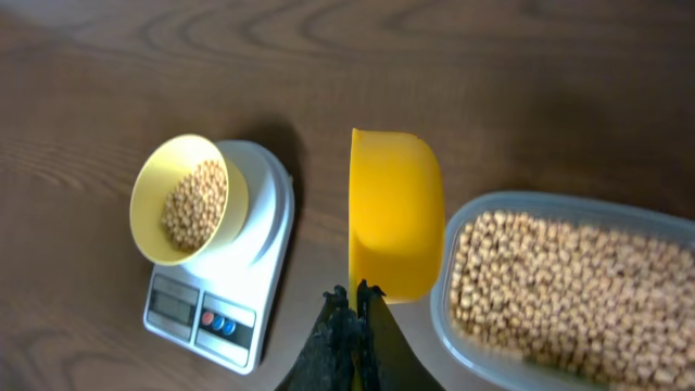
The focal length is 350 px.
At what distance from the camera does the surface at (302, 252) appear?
35.3 centimetres
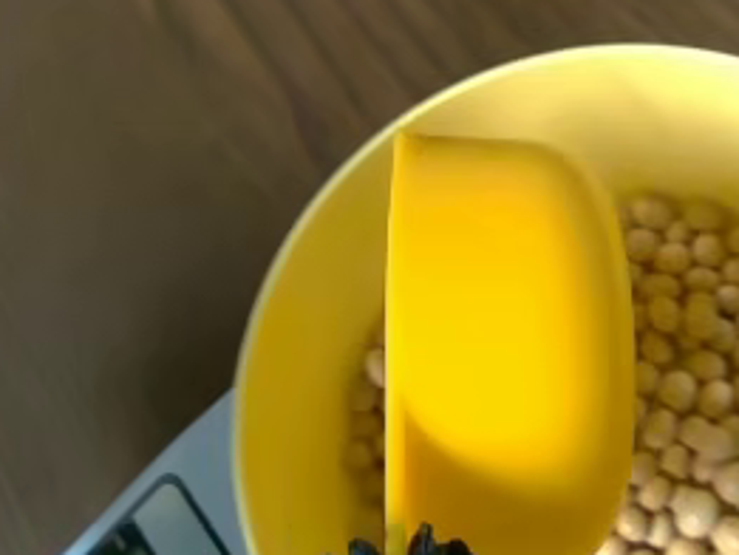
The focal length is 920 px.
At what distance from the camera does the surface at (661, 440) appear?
16.4 centimetres
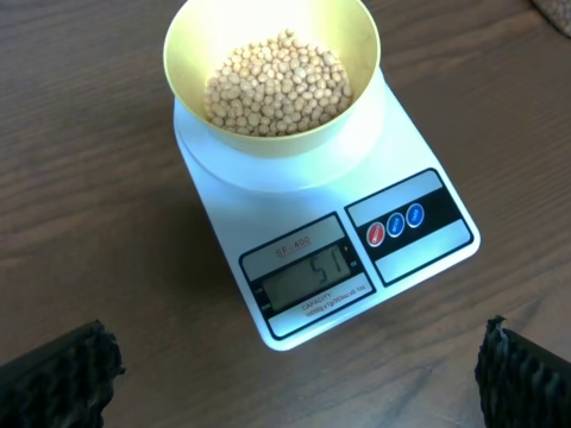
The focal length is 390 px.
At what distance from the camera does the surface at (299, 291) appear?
23.0 centimetres
